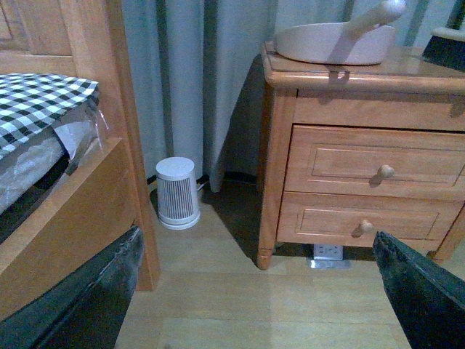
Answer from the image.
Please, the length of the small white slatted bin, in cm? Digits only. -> 22.6
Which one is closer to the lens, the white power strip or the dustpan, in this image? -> dustpan
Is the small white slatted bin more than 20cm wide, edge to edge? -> no
